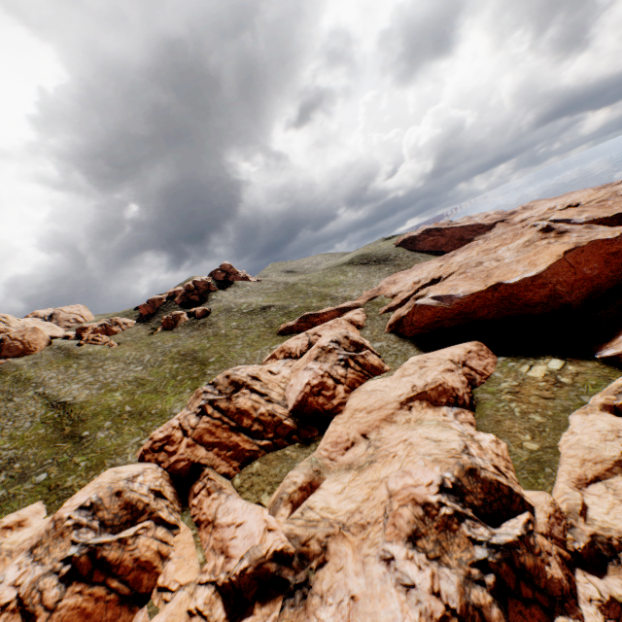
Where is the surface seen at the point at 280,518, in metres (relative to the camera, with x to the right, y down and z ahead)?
(-2.44, 16.52, 24.77)

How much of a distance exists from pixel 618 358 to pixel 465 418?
17.8 meters

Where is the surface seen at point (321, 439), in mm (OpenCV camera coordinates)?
(1121, 14143, 34156)

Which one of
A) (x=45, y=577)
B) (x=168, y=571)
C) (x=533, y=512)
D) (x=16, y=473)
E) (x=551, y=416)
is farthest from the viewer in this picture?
(x=16, y=473)

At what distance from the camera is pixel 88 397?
165 ft

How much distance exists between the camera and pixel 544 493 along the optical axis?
21.1 metres

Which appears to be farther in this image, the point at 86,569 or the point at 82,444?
the point at 82,444

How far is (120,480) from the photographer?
27.9 meters

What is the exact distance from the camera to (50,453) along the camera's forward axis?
132 feet

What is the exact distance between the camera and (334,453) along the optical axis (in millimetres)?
31188

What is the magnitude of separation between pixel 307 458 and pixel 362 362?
14.7m

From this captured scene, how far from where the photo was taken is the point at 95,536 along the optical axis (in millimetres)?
23719

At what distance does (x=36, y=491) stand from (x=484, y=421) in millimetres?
49421

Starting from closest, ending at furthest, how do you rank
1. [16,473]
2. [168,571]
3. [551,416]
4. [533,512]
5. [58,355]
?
[533,512]
[168,571]
[551,416]
[16,473]
[58,355]

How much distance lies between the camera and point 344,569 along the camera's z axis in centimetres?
1988

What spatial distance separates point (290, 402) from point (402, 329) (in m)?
23.0

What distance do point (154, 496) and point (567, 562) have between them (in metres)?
31.2

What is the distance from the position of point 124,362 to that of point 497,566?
66.1 metres

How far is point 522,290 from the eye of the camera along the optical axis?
42.2 metres

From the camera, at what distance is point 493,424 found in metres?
30.1

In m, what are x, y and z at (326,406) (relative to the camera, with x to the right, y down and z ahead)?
(1.76, 11.20, 36.38)

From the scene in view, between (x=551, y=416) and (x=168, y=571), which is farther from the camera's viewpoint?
(x=551, y=416)
